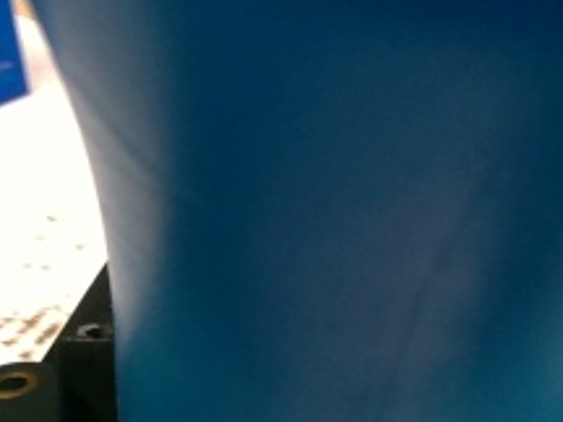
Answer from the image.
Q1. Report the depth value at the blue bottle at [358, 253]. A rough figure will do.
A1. approximately 5cm

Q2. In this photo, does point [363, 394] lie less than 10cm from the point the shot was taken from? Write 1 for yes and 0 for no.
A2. 1

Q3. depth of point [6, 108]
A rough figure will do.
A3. approximately 41cm

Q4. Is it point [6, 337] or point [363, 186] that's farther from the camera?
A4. point [6, 337]

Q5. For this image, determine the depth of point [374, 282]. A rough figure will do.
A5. approximately 5cm

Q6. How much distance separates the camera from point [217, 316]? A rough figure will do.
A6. approximately 6cm

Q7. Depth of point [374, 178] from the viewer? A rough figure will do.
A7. approximately 5cm

